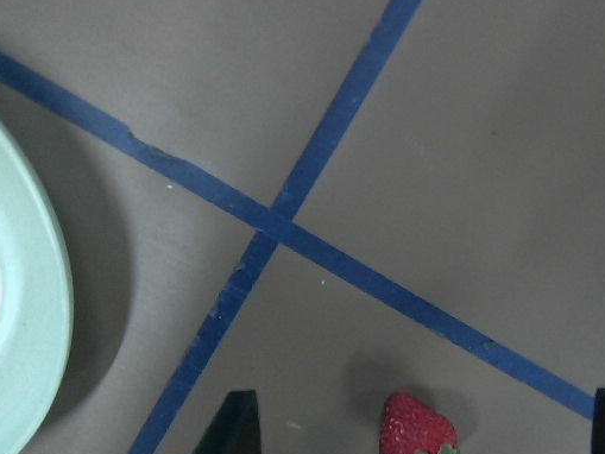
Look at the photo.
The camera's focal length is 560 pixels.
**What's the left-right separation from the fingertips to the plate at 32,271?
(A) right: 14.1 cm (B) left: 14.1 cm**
B

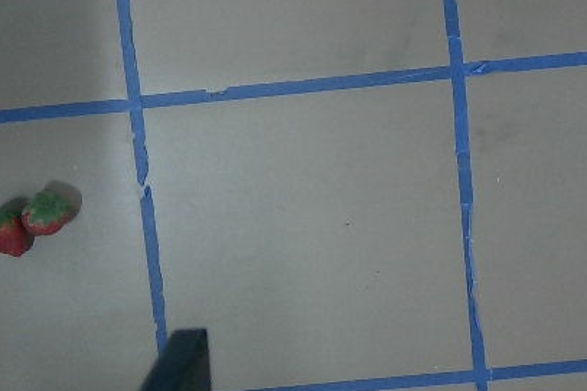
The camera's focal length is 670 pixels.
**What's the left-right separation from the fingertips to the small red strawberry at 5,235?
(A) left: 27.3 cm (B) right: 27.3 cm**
A

